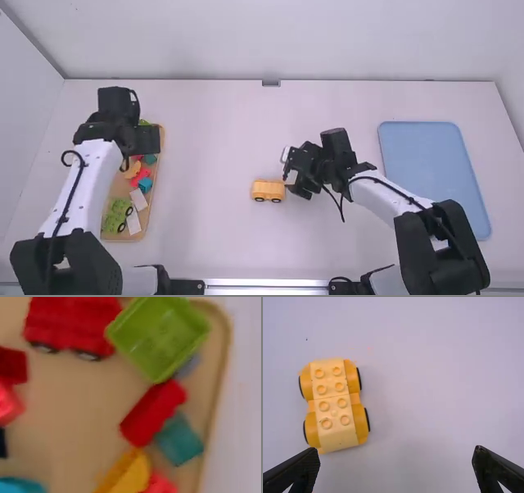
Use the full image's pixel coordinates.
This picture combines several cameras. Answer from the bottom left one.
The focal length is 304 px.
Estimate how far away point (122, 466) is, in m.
0.263
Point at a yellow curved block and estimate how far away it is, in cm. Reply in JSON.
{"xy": [122, 482], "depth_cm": 25.2}
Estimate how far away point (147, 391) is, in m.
0.259
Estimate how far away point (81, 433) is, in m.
0.296
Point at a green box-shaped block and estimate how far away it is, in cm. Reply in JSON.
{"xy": [160, 330], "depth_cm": 25.3}
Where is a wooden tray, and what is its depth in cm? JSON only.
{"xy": [74, 416], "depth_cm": 29.9}
